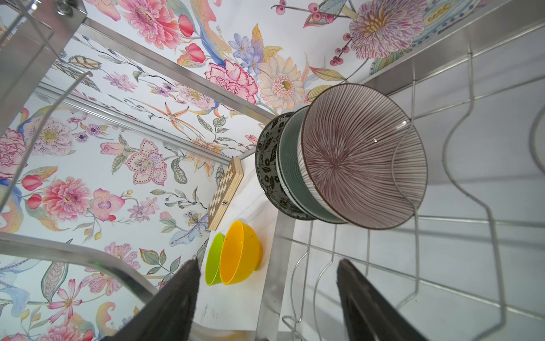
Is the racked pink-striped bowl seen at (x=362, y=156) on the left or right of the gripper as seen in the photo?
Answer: right
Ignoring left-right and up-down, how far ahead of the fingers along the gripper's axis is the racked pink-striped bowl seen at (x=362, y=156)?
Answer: 111 mm
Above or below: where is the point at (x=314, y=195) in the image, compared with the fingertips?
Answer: above
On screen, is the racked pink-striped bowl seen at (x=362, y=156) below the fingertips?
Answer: no
